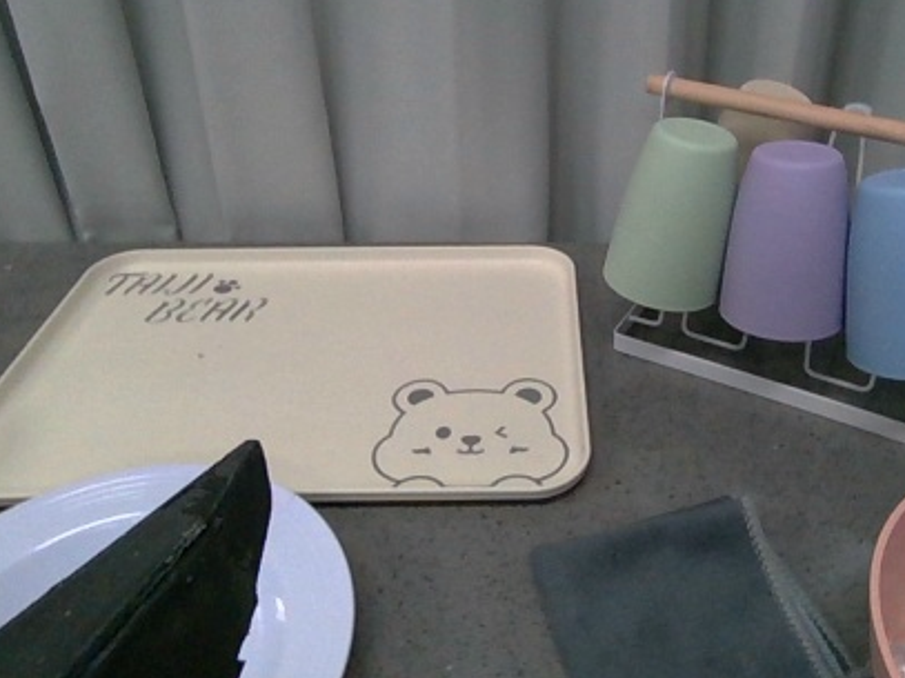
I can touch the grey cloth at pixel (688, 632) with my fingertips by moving 60 millimetres to the right, 289 millimetres down and 198 millimetres forward.
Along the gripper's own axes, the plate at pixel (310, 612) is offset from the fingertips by 115 millimetres to the left, 271 millimetres down and 193 millimetres forward.
